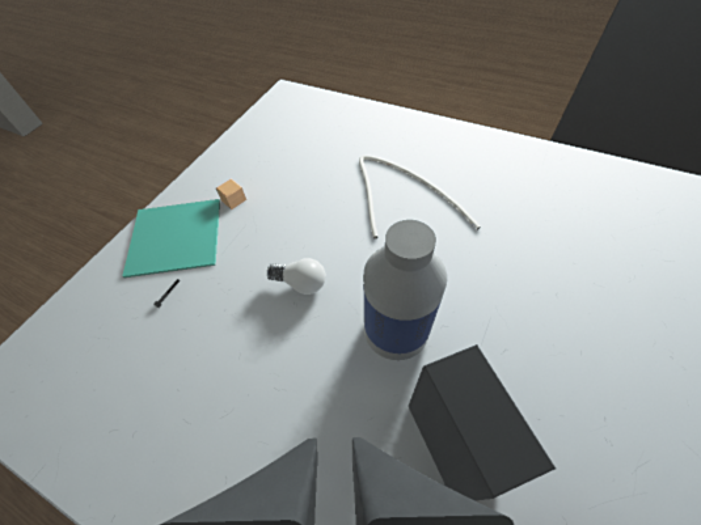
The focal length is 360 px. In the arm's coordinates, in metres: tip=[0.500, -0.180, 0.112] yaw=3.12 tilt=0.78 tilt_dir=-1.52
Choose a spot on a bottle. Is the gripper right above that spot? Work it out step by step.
Bottle: at (402, 291)
Going straight down, the gripper lands at: (352, 483)
Offset right in the image ≈ 0.039 m
Offset up in the image ≈ 0.099 m
Image right, in the arm's axes = (cos(yaw), sin(yaw)) = (cos(3.12), sin(3.12)) = (-1.000, 0.022)
Image up, in the arm's axes = (-sin(yaw), cos(yaw)) = (-0.022, -1.000)
Move = offset right × image right + offset up × image up = 0.039 × (-1.000, 0.022) + 0.099 × (-0.022, -1.000) = (-0.041, -0.098) m
New position = tip + move = (0.500, -0.180) + (-0.041, -0.098) = (0.459, -0.278) m
Distance to move = √((-0.041)² + (-0.098)²) = 0.106 m
Lined up (within 0.02 m)? 0.106 ≥ 0.02, so no
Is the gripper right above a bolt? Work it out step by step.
Bolt: at (165, 295)
Going straight down, the gripper lands at: (352, 483)
Offset right in the image ≈ -0.175 m
Offset up in the image ≈ 0.165 m
Image right, in the arm's axes = (cos(yaw), sin(yaw)) = (cos(3.12), sin(3.12)) = (-1.000, 0.022)
Image up, in the arm's axes = (-sin(yaw), cos(yaw)) = (-0.022, -1.000)
Move = offset right × image right + offset up × image up = -0.175 × (-1.000, 0.022) + 0.165 × (-0.022, -1.000) = (0.171, -0.169) m
New position = tip + move = (0.500, -0.180) + (0.171, -0.169) = (0.671, -0.349) m
Distance to move = √(0.171² + (-0.169)²) = 0.240 m
Lined up (within 0.02 m)? 0.240 ≥ 0.02, so no
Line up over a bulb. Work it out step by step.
Bulb: at (299, 275)
Going straight down, the gripper lands at: (352, 483)
Offset right in the image ≈ -0.040 m
Offset up in the image ≈ 0.162 m
Image right, in the arm's axes = (cos(yaw), sin(yaw)) = (cos(3.12), sin(3.12)) = (-1.000, 0.022)
Image up, in the arm's axes = (-sin(yaw), cos(yaw)) = (-0.022, -1.000)
Move = offset right × image right + offset up × image up = -0.040 × (-1.000, 0.022) + 0.162 × (-0.022, -1.000) = (0.036, -0.163) m
New position = tip + move = (0.500, -0.180) + (0.036, -0.163) = (0.536, -0.343) m
Distance to move = √(0.036² + (-0.163)²) = 0.167 m
Lined up before moving (within 0.02 m)? 0.167 ≥ 0.02, so no
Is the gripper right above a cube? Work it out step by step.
Cube: at (231, 194)
Going straight down, the gripper lands at: (352, 483)
Offset right in the image ≈ -0.121 m
Offset up in the image ≈ 0.282 m
Image right, in the arm's axes = (cos(yaw), sin(yaw)) = (cos(3.12), sin(3.12)) = (-1.000, 0.022)
Image up, in the arm's axes = (-sin(yaw), cos(yaw)) = (-0.022, -1.000)
Move = offset right × image right + offset up × image up = -0.121 × (-1.000, 0.022) + 0.282 × (-0.022, -1.000) = (0.115, -0.285) m
New position = tip + move = (0.500, -0.180) + (0.115, -0.285) = (0.615, -0.465) m
Distance to move = √(0.115² + (-0.285)²) = 0.307 m
Lined up (within 0.02 m)? 0.307 ≥ 0.02, so no
